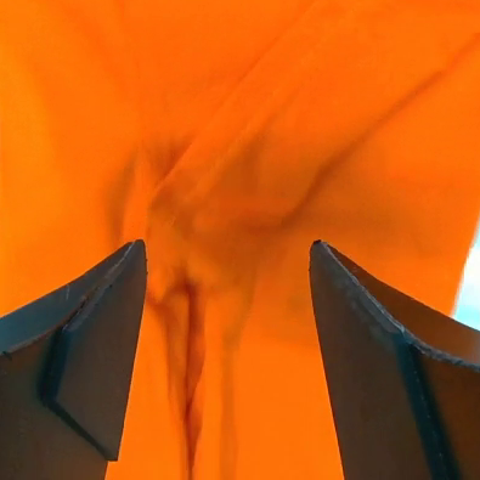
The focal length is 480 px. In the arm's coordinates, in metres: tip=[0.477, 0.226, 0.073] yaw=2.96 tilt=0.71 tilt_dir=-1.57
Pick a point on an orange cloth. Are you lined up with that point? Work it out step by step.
Orange cloth: pixel (238, 79)
Spot straight below the gripper: (242, 225)
Error right in the image ≈ -0.002 m
Error up in the image ≈ 0.055 m
Image right, in the arm's axes = (cos(yaw), sin(yaw)) = (cos(2.96), sin(2.96)) = (-0.984, 0.181)
Image up, in the arm's axes = (-sin(yaw), cos(yaw)) = (-0.181, -0.984)
Move = error right × image right + error up × image up = -0.002 × (-0.984, 0.181) + 0.055 × (-0.181, -0.984) = (-0.008, -0.054) m
Goal = tip + move = (0.477, 0.226) + (-0.008, -0.054) = (0.469, 0.172) m
Length of the move = √((-0.008)² + (-0.054)²) = 0.055 m
Lined up (within 0.02 m)? 0.055 ≥ 0.02, so no
